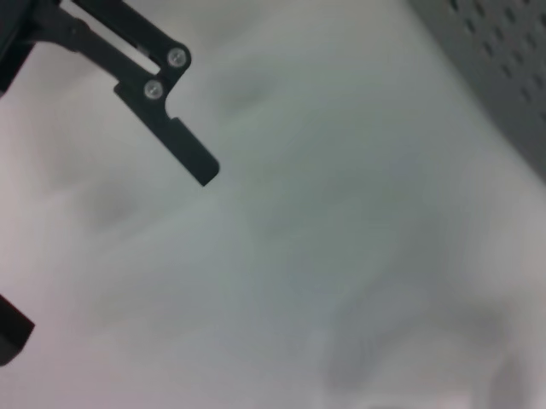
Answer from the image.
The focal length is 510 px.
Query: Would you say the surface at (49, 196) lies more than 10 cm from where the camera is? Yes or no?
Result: yes
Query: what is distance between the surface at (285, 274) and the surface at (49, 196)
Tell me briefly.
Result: 10.6 cm or so.
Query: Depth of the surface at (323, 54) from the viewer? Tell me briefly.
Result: Roughly 22.4 cm from the viewpoint.
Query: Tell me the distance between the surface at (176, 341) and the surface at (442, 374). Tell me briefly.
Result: Somewhere around 10.4 cm.
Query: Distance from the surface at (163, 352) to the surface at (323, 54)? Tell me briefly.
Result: Somewhere around 14.1 cm.
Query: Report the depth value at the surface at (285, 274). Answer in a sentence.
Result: I'd estimate 20.8 cm.
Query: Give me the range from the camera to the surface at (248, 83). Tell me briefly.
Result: Around 22.4 cm.
